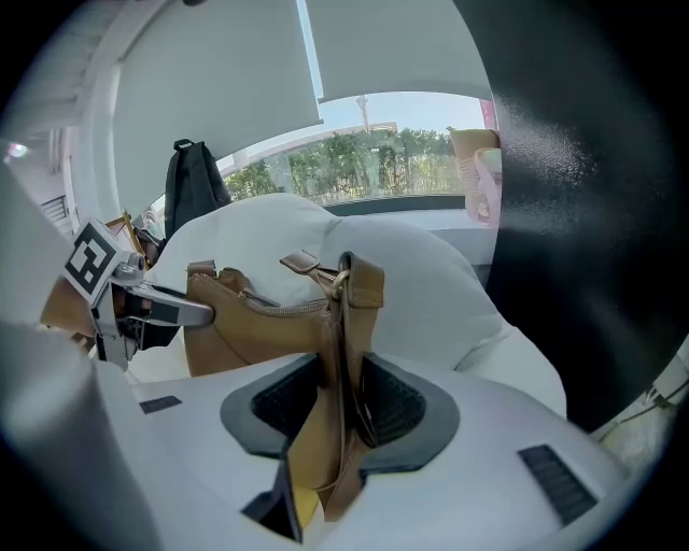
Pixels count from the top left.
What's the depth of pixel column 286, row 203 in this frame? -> Approximately 0.248m
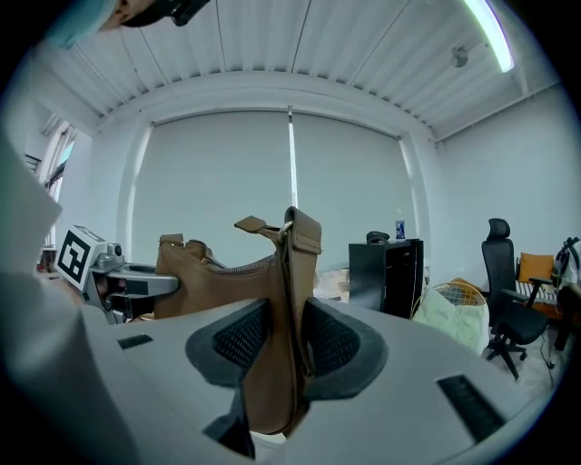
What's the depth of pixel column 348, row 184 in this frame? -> Approximately 1.431m
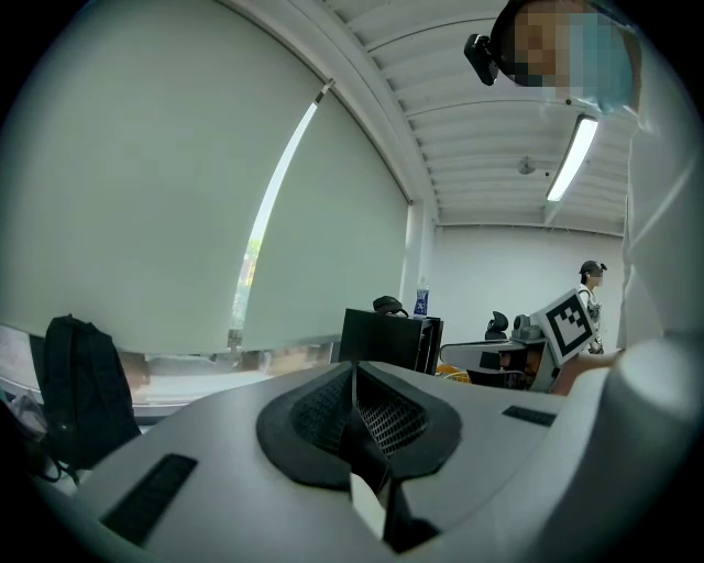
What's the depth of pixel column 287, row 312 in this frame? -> Approximately 0.789m
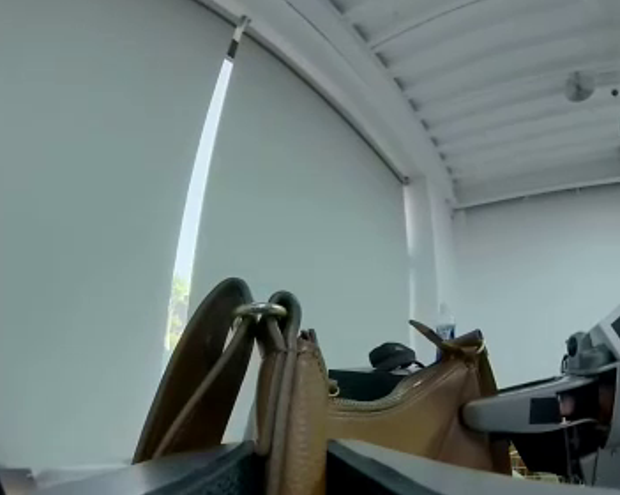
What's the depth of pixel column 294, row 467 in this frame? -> Approximately 0.072m
